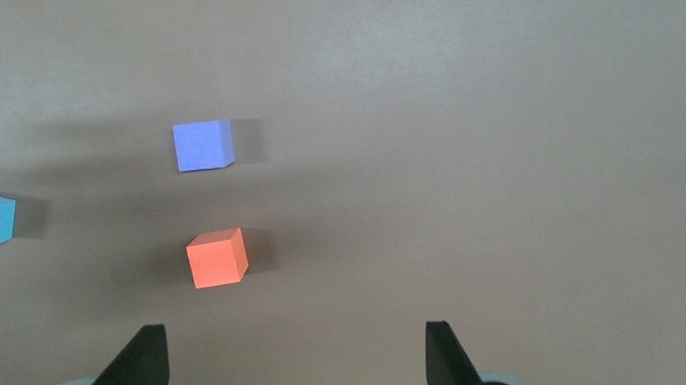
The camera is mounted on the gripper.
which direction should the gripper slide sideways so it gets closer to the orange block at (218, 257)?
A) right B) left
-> B
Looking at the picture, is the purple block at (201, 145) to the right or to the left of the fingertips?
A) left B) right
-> A
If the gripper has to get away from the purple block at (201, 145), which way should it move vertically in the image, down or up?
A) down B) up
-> A
